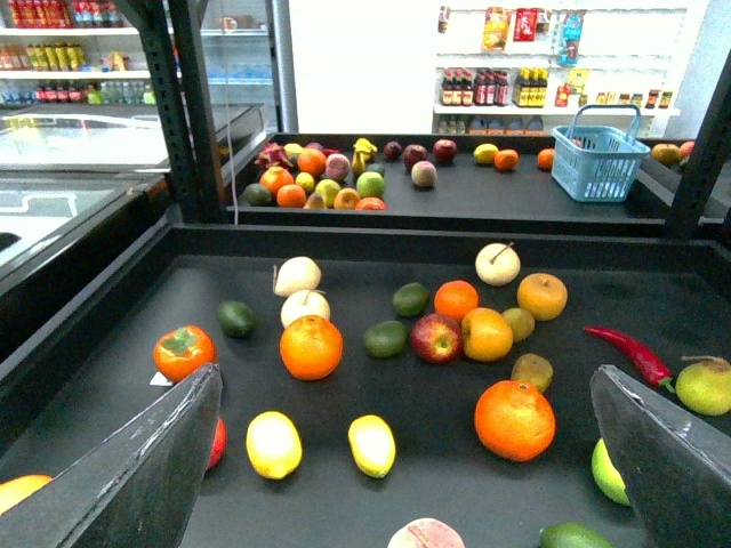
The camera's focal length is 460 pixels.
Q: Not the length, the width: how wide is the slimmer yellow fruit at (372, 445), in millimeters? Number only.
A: 56
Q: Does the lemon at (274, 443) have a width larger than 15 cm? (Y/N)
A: N
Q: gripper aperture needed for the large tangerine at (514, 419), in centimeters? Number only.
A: 9.8
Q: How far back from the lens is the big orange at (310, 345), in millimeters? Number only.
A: 671
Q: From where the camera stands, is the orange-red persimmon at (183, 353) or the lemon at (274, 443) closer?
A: lemon
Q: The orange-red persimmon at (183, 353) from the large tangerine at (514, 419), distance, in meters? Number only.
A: 0.474
